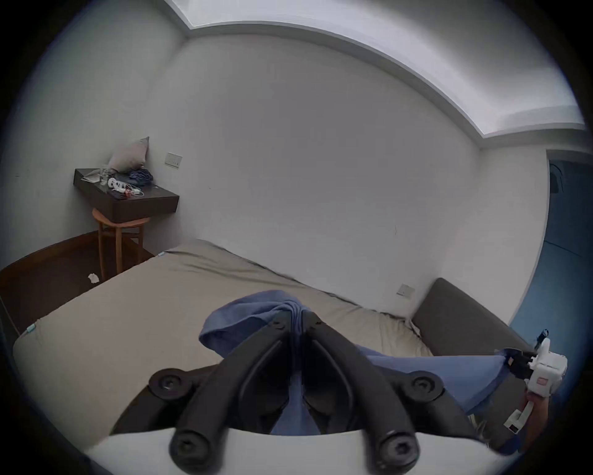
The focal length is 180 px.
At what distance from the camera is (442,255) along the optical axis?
3.879 feet

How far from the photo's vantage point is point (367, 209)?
1134 mm

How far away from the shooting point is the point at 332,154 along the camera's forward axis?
3.495ft

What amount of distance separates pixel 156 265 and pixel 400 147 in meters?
1.70

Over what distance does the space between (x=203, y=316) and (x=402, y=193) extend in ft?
4.58

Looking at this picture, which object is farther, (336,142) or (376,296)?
(376,296)

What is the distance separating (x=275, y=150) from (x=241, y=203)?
42.8cm

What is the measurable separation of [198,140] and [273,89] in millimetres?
667

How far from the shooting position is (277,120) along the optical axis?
3.351 feet

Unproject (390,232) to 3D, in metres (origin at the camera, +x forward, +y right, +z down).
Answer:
(1.163, 0.685, -0.043)

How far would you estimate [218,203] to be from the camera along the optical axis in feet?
3.80

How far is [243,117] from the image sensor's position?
1017 millimetres

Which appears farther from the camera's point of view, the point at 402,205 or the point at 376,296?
the point at 376,296

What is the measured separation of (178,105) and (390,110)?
1.71 metres

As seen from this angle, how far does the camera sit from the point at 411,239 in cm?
116.8

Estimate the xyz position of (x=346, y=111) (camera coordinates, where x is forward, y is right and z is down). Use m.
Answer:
(0.990, 0.344, -0.881)

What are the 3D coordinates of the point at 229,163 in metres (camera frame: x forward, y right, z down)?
(1.094, -0.464, -0.516)

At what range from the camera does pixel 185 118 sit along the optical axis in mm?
1005

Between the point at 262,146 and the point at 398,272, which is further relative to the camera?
the point at 398,272

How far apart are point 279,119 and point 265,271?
1060mm

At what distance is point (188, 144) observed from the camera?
105.8 cm
